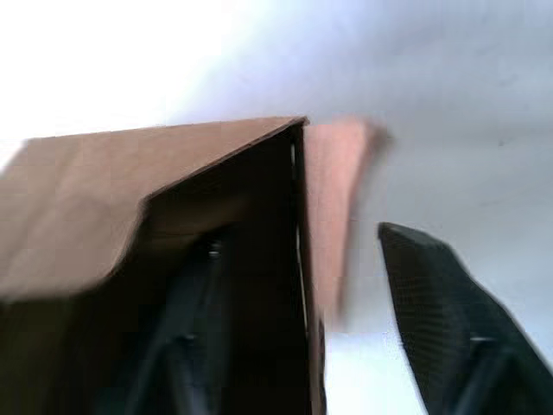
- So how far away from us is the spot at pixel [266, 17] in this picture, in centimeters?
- About 14.7 centimeters.
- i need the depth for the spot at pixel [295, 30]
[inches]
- About 5.8 inches.
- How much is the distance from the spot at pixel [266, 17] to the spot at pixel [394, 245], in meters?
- About 0.114 meters.
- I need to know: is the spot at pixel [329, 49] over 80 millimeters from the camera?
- Yes.
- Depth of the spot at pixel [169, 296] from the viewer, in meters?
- About 0.063 meters.
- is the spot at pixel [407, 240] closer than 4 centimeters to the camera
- No.
